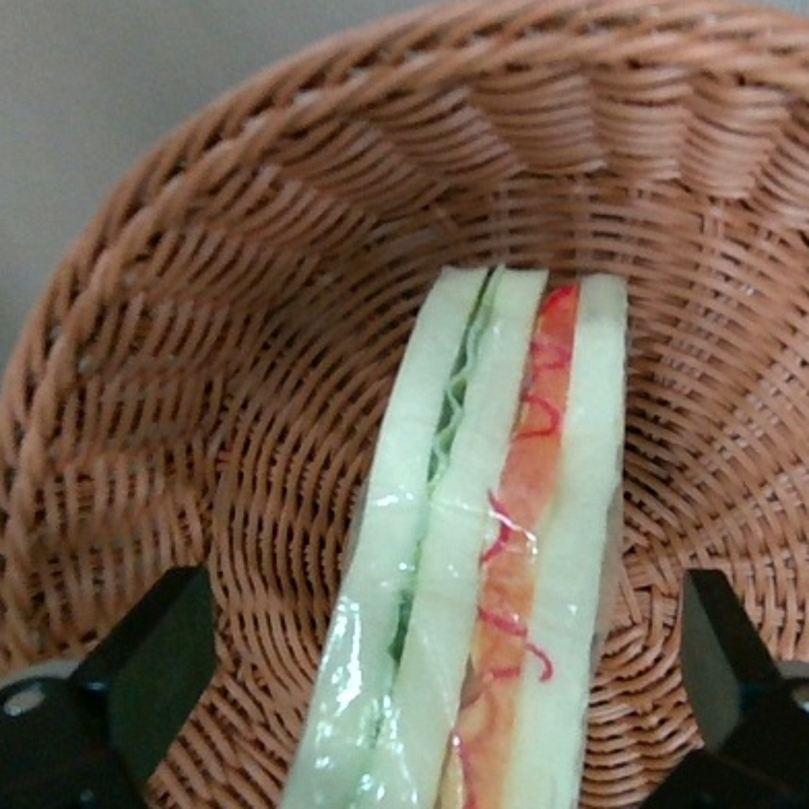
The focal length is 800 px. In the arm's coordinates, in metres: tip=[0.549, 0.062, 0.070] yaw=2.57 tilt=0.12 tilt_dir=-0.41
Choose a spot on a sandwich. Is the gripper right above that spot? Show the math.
Sandwich: at (486, 541)
Where the gripper would land: (453, 580)
Error right in the image ≈ 0.008 m
Error up in the image ≈ 0.012 m
Image right, in the arm's axes = (cos(yaw), sin(yaw)) = (cos(2.57), sin(2.57)) = (-0.841, 0.541)
Image up, in the arm's axes = (-sin(yaw), cos(yaw)) = (-0.541, -0.841)
Move = error right × image right + error up × image up = 0.008 × (-0.841, 0.541) + 0.012 × (-0.541, -0.841) = (-0.013, -0.006) m
New position = tip + move = (0.549, 0.062) + (-0.013, -0.006) = (0.536, 0.056) m
Distance to move = √((-0.013)² + (-0.006)²) = 0.014 m
Lined up (within 0.02 m)? 0.014 < 0.02, so yes
